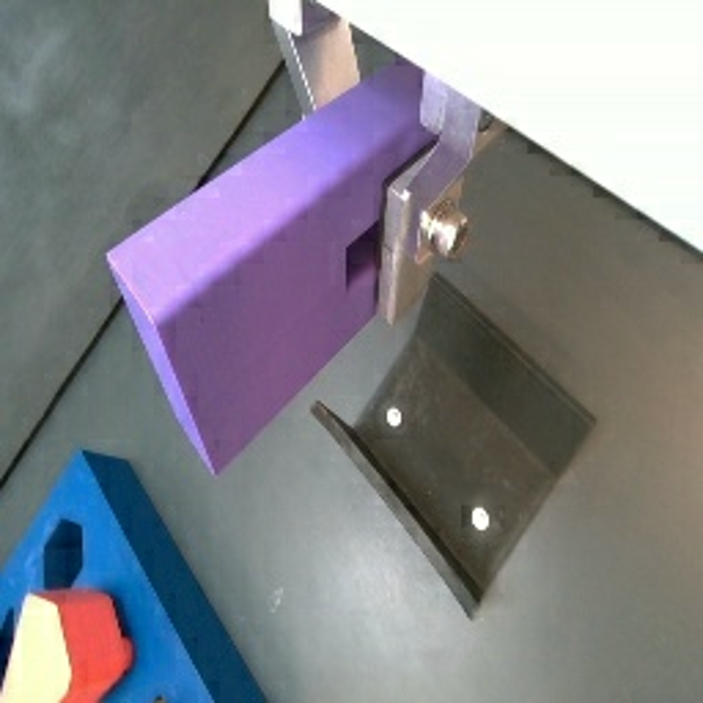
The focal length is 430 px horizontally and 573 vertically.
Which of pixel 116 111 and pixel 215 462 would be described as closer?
pixel 215 462

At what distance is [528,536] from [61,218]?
0.438 meters

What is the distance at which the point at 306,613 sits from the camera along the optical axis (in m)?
0.304

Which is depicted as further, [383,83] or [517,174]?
[517,174]

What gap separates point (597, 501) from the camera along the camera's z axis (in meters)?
0.263

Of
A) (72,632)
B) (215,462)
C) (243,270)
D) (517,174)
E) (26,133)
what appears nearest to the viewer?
(243,270)

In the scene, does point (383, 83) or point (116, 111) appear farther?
point (116, 111)

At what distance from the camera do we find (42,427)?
43.0 cm

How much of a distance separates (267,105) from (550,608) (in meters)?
0.402

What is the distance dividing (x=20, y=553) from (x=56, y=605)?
0.119 metres

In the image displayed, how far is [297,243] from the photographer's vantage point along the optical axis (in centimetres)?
11.2

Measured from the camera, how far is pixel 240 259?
0.101m

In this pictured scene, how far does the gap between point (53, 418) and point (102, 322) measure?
0.089 meters

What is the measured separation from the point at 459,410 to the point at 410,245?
17.9 centimetres

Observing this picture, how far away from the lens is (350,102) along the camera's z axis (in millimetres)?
132

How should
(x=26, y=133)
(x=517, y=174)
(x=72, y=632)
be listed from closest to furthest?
1. (x=72, y=632)
2. (x=517, y=174)
3. (x=26, y=133)

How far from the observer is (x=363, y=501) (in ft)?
1.015

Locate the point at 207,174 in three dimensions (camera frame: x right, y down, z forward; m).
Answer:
(-0.138, -0.137, 0.433)

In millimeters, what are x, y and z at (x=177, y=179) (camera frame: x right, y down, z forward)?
(-163, -128, 419)

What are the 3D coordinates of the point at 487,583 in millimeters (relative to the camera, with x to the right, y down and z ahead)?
(90, 107, 266)

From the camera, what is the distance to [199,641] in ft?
0.949

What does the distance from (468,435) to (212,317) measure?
0.226 m

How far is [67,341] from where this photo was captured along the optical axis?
0.419 metres
